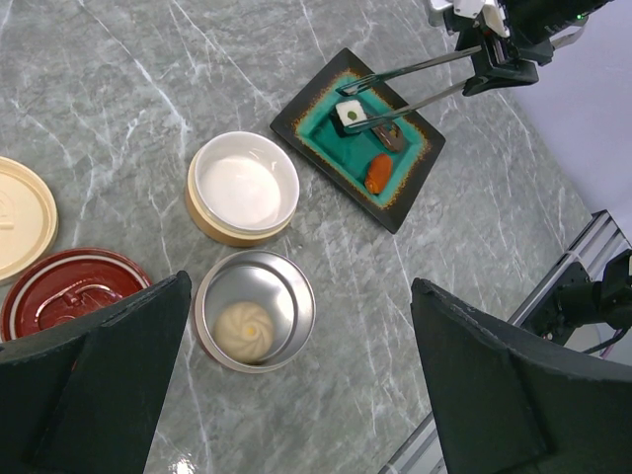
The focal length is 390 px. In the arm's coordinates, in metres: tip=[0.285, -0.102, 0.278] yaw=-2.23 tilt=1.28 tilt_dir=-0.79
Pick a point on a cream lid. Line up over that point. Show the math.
Cream lid: pixel (27, 202)
Going straight down, the gripper lands at: (203, 343)
Offset right in the picture ≈ -0.167 m
Offset up in the picture ≈ 0.114 m
Picture right, in the arm's axes = (cos(yaw), sin(yaw)) = (cos(-2.23), sin(-2.23)) = (-0.612, -0.790)
Picture up, in the arm's axes = (-sin(yaw), cos(yaw)) = (0.790, -0.612)
Move = offset right * picture right + offset up * picture up = -0.167 * (-0.612, -0.790) + 0.114 * (0.790, -0.612) = (0.192, 0.062) m
New position = tip + move = (0.285, -0.102) + (0.192, 0.062) = (0.477, -0.040) m
Distance to move = sqrt(0.192^2 + 0.062^2) = 0.202 m
Lined up before moving (within 0.02 m)? 0.202 >= 0.02, so no
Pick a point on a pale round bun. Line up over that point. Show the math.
Pale round bun: pixel (244, 328)
Going straight down, the gripper lands at: (203, 343)
Offset right in the picture ≈ 0.034 m
Offset up in the picture ≈ 0.015 m
Picture right, in the arm's axes = (cos(yaw), sin(yaw)) = (cos(-2.23), sin(-2.23)) = (-0.612, -0.790)
Picture up, in the arm's axes = (-sin(yaw), cos(yaw)) = (0.790, -0.612)
Move = offset right * picture right + offset up * picture up = 0.034 * (-0.612, -0.790) + 0.015 * (0.790, -0.612) = (-0.009, -0.036) m
New position = tip + move = (0.285, -0.102) + (-0.009, -0.036) = (0.276, -0.138) m
Distance to move = sqrt((-0.009)^2 + (-0.036)^2) = 0.037 m
Lined up before moving (within 0.02 m)? 0.037 >= 0.02, so no
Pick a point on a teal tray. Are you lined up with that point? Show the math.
Teal tray: pixel (303, 123)
Going straight down, the gripper lands at: (203, 343)
Offset right in the picture ≈ 0.093 m
Offset up in the picture ≈ 0.278 m
Picture right, in the arm's axes = (cos(yaw), sin(yaw)) = (cos(-2.23), sin(-2.23)) = (-0.612, -0.790)
Picture up, in the arm's axes = (-sin(yaw), cos(yaw)) = (0.790, -0.612)
Move = offset right * picture right + offset up * picture up = 0.093 * (-0.612, -0.790) + 0.278 * (0.790, -0.612) = (0.163, -0.244) m
New position = tip + move = (0.285, -0.102) + (0.163, -0.244) = (0.448, -0.346) m
Distance to move = sqrt(0.163^2 + (-0.244)^2) = 0.293 m
Lined up (within 0.02 m)? 0.293 >= 0.02, so no
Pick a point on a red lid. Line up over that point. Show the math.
Red lid: pixel (77, 281)
Going straight down, the gripper lands at: (203, 343)
Offset right in the picture ≈ -0.114 m
Offset up in the picture ≈ 0.049 m
Picture right, in the arm's axes = (cos(yaw), sin(yaw)) = (cos(-2.23), sin(-2.23)) = (-0.612, -0.790)
Picture up, in the arm's axes = (-sin(yaw), cos(yaw)) = (0.790, -0.612)
Move = offset right * picture right + offset up * picture up = -0.114 * (-0.612, -0.790) + 0.049 * (0.790, -0.612) = (0.108, 0.060) m
New position = tip + move = (0.285, -0.102) + (0.108, 0.060) = (0.393, -0.042) m
Distance to move = sqrt(0.108^2 + 0.060^2) = 0.124 m
Lined up before moving (within 0.02 m)? 0.124 >= 0.02, so no
